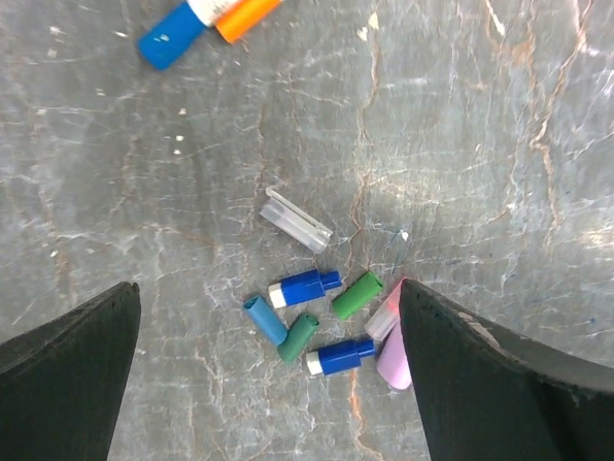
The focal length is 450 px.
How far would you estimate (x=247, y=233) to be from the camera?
0.247 metres

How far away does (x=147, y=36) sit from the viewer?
0.647 feet

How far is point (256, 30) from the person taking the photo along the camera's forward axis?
0.212m

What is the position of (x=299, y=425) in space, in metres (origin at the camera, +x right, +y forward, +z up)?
(-0.006, 0.296, -0.130)

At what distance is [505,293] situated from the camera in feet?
0.877

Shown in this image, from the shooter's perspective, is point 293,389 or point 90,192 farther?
point 293,389

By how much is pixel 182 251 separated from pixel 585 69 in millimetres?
226

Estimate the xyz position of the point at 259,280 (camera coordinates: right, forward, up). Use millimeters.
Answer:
(-28, 257, -29)

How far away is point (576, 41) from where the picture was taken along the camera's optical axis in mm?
221

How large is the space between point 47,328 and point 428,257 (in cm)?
20.4

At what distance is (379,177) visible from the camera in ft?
0.786

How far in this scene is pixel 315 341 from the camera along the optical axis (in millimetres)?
273

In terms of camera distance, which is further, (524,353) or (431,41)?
(431,41)

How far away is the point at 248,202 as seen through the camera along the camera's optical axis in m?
0.241

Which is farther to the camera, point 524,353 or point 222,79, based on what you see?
point 222,79

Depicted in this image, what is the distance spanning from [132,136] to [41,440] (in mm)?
174

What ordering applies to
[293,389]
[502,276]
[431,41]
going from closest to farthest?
[431,41]
[502,276]
[293,389]

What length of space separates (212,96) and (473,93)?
0.130m

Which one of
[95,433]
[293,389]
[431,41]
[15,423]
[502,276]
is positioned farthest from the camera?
[293,389]

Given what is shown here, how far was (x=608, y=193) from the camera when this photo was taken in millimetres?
249

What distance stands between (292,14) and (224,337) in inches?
7.21

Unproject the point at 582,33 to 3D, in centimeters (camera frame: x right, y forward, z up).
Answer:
(13.0, 22.0, 9.3)
